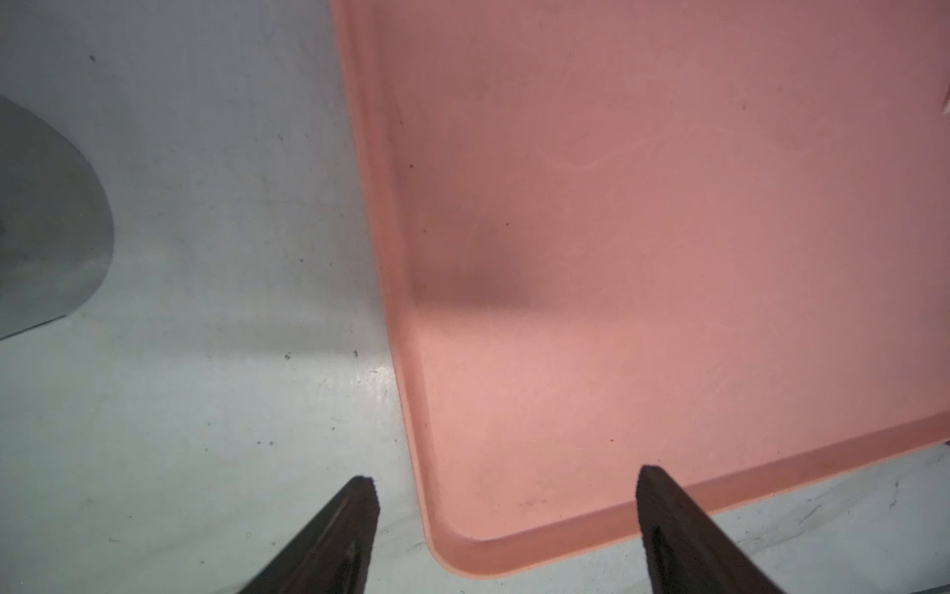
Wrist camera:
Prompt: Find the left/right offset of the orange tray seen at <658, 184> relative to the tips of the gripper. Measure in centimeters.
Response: 7.1 cm to the right

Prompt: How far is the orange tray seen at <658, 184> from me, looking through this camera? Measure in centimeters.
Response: about 13.5 cm

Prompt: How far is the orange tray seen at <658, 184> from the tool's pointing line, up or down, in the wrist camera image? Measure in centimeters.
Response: 6.5 cm up

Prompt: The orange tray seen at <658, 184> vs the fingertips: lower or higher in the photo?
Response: higher

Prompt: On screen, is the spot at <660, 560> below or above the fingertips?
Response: below

